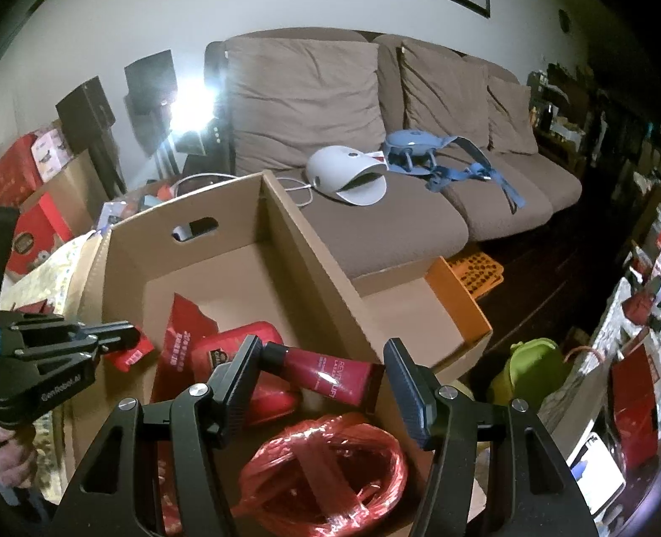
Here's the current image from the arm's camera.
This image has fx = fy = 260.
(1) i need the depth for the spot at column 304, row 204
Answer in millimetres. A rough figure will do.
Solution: 607
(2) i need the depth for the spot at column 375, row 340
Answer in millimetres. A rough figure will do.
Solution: 130
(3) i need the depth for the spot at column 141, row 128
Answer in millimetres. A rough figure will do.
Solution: 734
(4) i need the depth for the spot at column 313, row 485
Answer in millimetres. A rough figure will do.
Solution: 101
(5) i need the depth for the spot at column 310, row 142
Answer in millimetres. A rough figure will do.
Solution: 723
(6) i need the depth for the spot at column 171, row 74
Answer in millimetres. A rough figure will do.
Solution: 579
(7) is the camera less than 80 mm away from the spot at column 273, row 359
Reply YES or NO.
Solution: NO
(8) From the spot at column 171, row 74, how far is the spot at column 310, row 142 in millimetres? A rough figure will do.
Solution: 596
